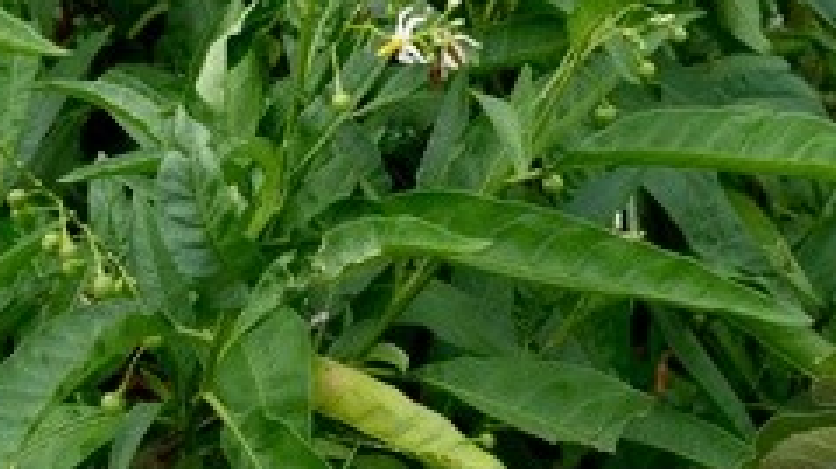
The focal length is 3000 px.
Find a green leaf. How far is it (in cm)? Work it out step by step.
Pixel: (543, 253)
Edges: (327, 232), (806, 320)
Span in pixels = √((806 - 327)² + (320 - 232)²) = 487 px
True span ≈ 14.5 cm
Distance from the camera = focal length · true span / span in pixels = 3000 · 14.5 / 487 = 89.3 cm
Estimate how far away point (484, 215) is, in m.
0.909
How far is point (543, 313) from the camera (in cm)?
104.9
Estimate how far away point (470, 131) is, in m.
1.006
